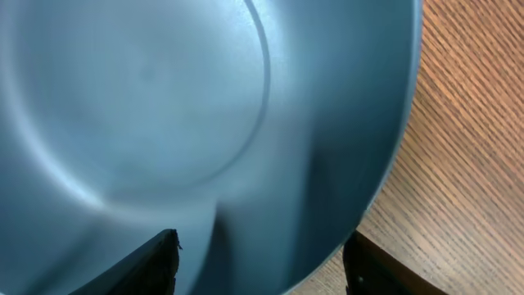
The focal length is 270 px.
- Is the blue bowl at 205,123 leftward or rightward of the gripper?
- left
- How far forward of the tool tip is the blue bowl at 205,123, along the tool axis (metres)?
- 0.051 m
